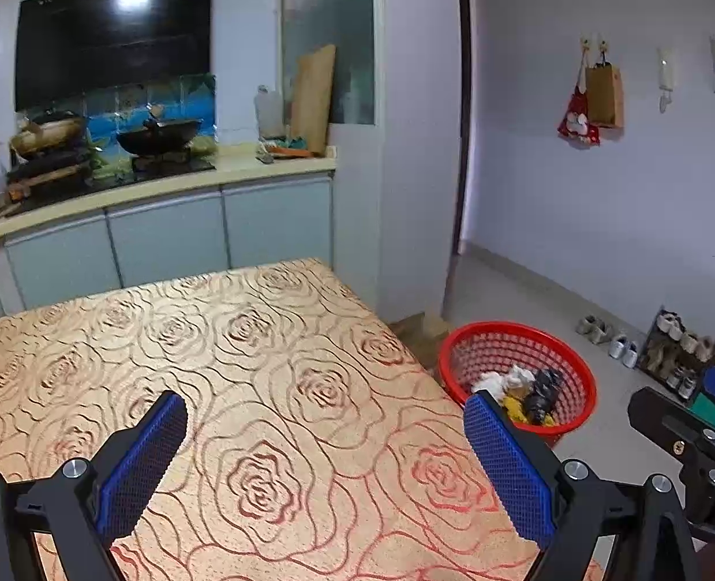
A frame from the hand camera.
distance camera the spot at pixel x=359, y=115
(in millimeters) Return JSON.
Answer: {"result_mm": 981}
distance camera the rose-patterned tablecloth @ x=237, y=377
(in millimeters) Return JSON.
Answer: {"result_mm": 349}
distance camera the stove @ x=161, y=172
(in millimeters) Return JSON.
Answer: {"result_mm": 985}
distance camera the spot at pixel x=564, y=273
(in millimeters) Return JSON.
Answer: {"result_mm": 1912}
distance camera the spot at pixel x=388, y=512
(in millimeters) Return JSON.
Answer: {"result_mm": 224}
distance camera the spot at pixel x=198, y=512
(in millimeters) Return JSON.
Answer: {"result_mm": 206}
